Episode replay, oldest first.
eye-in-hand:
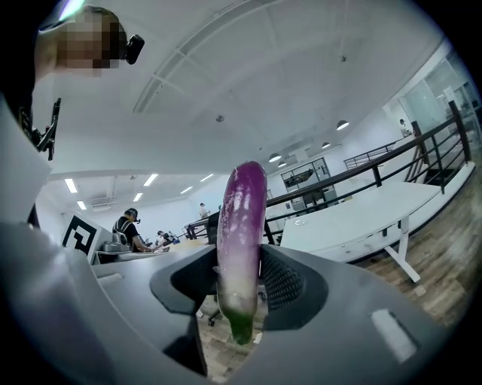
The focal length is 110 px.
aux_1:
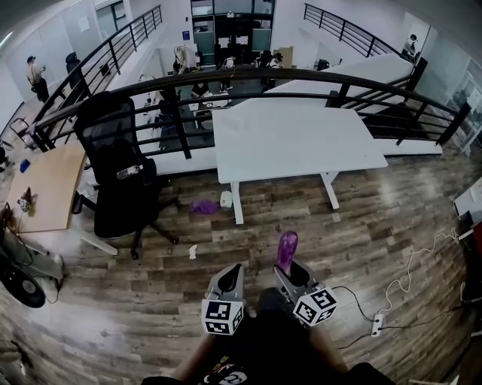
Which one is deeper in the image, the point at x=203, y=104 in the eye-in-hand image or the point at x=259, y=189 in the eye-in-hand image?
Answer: The point at x=203, y=104 in the eye-in-hand image.
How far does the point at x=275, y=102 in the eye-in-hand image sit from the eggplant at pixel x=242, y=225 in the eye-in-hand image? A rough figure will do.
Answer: 3.7 meters.
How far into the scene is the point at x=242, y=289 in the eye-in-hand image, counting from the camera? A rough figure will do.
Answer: 0.1 meters.
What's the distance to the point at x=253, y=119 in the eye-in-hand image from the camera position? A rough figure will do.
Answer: 3.0 meters.
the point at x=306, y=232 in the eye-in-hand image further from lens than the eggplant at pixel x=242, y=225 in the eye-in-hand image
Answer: Yes.
